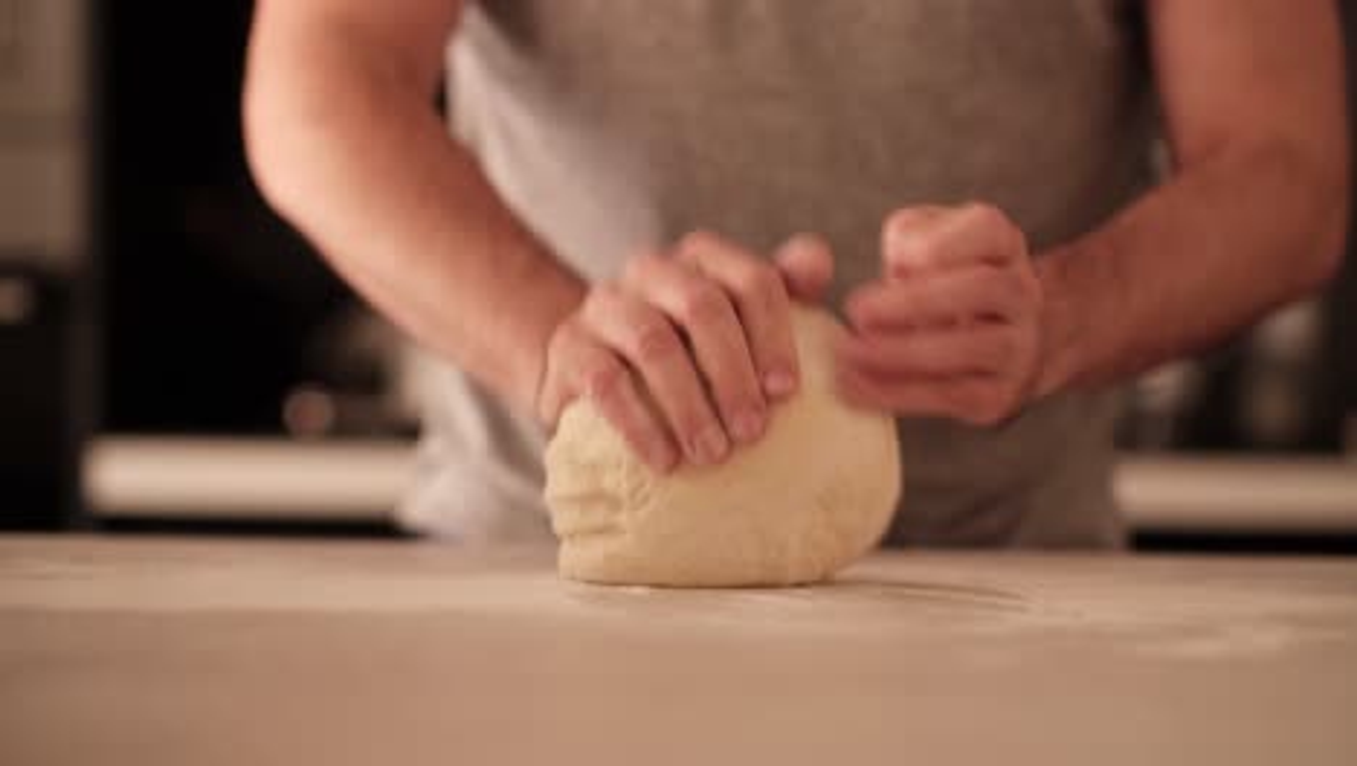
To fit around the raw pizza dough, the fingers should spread 0.5 feet.
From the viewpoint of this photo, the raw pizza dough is 4.3 feet away.
